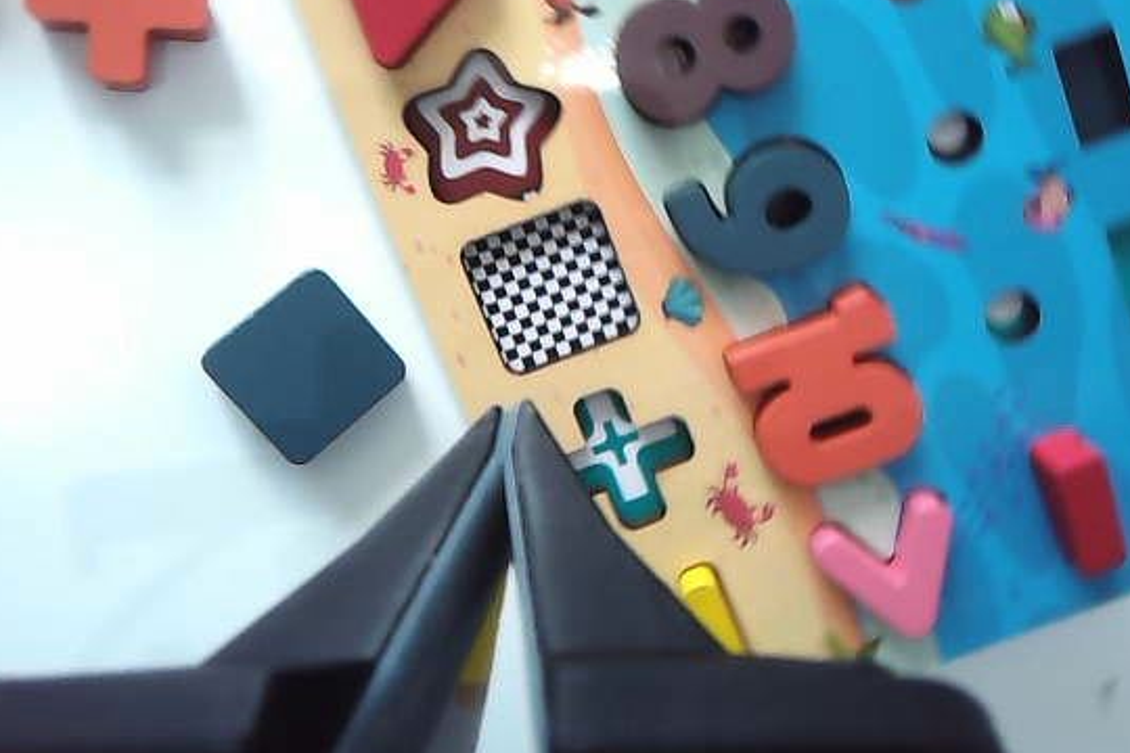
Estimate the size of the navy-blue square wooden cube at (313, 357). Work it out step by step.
Real span ≈ 3.2 cm
Endpoints: (247, 415), (361, 316)
Span in the image = √((361 - 247)² + (415 - 316)²) = 151 px
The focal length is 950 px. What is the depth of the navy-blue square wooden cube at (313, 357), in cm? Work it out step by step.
Distance = focal length · real span / span in the image = 950 · 3.2 / 151 = 20.1 cm
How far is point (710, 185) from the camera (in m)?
0.216
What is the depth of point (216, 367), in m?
0.207
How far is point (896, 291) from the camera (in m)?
0.220
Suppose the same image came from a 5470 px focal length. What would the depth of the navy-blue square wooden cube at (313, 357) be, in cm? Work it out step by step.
Distance = focal length · real span / span in the image = 5470 · 3.2 / 151 = 115.9 cm
